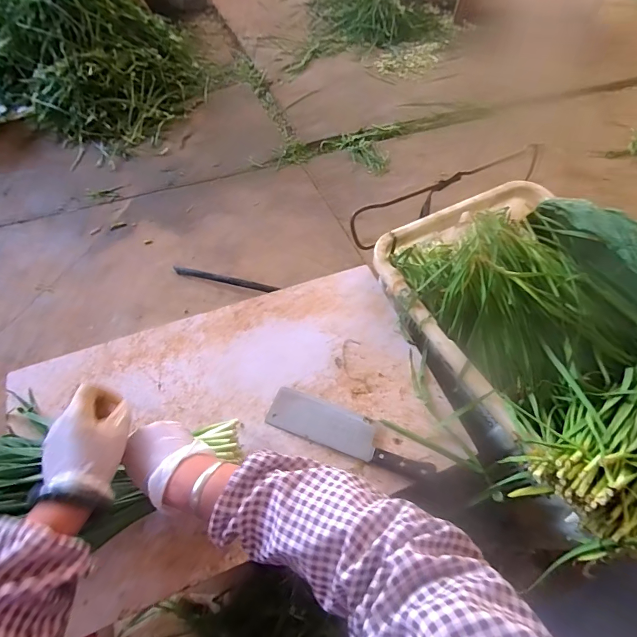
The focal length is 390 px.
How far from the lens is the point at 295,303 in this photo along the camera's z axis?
0.753 metres

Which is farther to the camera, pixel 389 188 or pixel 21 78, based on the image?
pixel 21 78

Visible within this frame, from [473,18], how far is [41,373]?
8.998 ft

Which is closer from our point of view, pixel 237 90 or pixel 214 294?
pixel 214 294

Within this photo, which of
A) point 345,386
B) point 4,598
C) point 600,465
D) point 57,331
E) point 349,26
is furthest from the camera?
point 349,26

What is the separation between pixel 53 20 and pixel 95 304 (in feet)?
4.749

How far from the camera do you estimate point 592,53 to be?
6.536ft

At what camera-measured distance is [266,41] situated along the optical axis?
2094 mm

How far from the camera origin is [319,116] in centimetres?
172.6

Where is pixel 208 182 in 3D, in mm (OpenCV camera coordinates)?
(-411, -505, 1453)

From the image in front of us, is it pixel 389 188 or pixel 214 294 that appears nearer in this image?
pixel 214 294

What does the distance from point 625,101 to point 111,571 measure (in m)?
2.571

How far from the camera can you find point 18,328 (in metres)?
1.034

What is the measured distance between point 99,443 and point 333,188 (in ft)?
4.035

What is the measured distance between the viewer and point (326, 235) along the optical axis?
1.296 m

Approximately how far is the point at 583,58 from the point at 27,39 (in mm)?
2652

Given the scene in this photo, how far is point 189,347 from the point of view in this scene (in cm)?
69.3

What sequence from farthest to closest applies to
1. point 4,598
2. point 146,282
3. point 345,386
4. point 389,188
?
1. point 389,188
2. point 146,282
3. point 345,386
4. point 4,598

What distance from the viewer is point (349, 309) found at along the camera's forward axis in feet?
2.476

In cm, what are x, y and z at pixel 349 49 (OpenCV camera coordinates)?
(16.1, -140.3, 203.5)

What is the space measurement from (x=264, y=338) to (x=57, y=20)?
6.262ft

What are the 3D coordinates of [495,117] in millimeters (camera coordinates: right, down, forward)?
(736, -839, 1625)

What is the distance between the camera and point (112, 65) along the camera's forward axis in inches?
65.75
